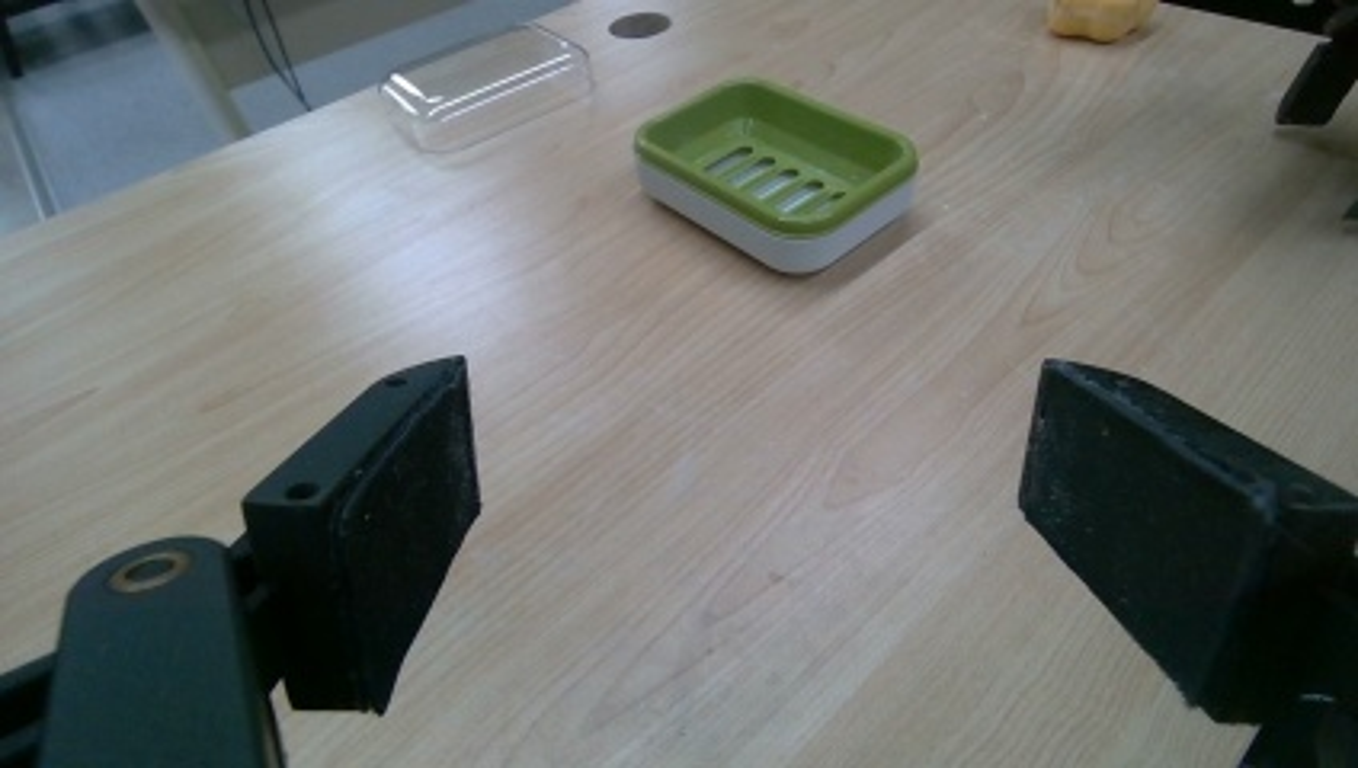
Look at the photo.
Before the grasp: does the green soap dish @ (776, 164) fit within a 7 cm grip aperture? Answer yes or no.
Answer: no
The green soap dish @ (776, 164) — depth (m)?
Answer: 0.378
